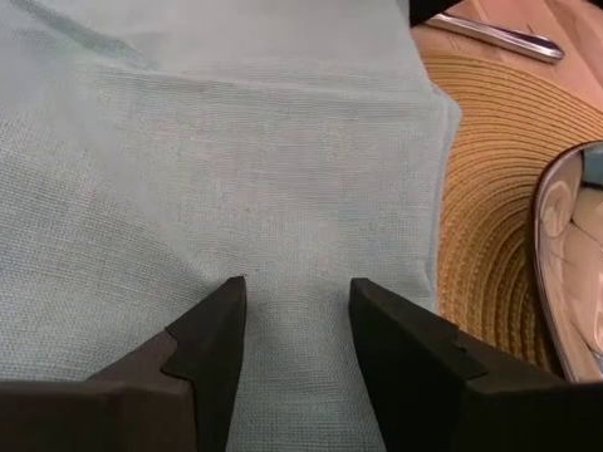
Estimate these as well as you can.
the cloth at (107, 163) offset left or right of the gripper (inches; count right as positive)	-2
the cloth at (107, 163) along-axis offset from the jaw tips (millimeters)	23
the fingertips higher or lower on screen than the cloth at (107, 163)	lower
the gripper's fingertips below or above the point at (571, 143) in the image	below
